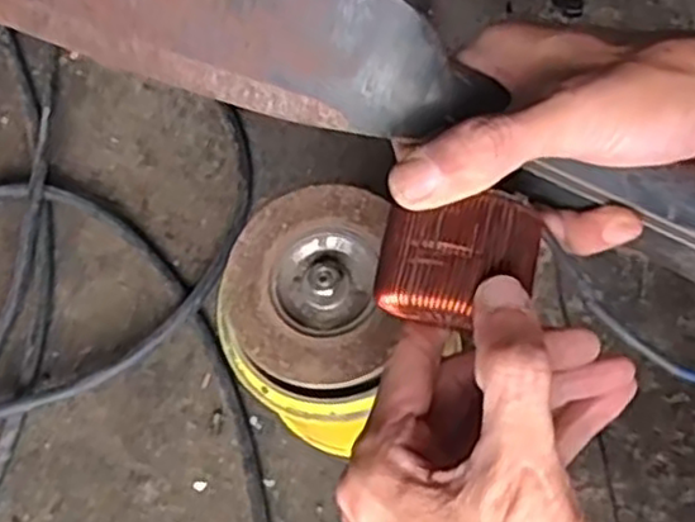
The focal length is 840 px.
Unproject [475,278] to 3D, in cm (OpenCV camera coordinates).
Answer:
(3.9, 0.5, 25.3)

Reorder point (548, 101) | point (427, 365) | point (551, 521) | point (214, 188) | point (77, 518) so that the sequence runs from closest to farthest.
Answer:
point (551, 521) → point (548, 101) → point (427, 365) → point (77, 518) → point (214, 188)

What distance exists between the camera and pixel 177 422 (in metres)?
0.64

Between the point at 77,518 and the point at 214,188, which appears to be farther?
the point at 214,188

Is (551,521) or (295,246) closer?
(551,521)

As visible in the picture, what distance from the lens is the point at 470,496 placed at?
0.24m

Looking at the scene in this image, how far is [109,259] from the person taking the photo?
68.8cm

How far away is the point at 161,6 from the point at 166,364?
0.37 meters

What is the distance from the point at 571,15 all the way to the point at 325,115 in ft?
1.70

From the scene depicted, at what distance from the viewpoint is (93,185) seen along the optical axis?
0.71 meters

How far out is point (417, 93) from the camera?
31.0 cm

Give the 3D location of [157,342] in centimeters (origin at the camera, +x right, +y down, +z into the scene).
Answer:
(-14.3, 6.1, 64.6)

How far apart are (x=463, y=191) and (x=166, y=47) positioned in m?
0.15

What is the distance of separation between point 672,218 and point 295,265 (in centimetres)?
16.7

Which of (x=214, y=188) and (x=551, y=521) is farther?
(x=214, y=188)

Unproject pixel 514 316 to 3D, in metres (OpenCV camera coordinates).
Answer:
(0.047, 0.015, 0.238)

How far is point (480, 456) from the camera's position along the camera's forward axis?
0.24 metres

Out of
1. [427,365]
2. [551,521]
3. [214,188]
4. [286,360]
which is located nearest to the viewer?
[551,521]

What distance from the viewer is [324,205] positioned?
0.38m

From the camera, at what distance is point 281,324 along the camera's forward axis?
363 mm

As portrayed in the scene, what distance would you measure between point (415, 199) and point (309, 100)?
93mm

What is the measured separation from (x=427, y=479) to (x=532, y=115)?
11.2cm

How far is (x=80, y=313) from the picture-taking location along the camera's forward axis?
2.227 feet
